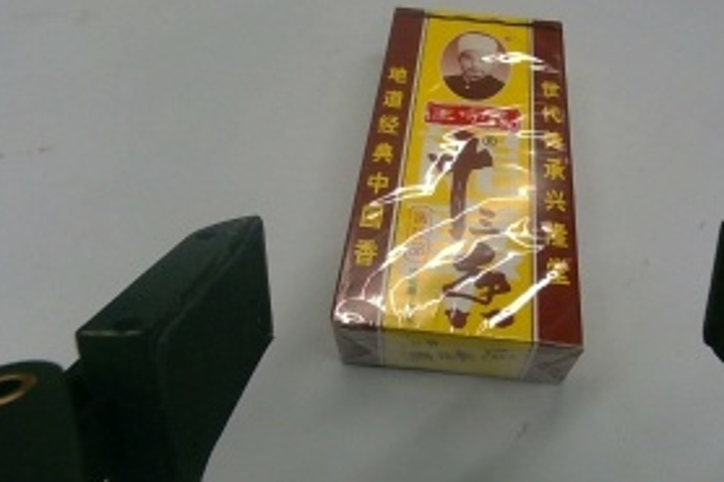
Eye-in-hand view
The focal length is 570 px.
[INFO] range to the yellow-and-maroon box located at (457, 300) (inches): 5.2
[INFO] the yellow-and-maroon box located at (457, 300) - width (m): 0.058
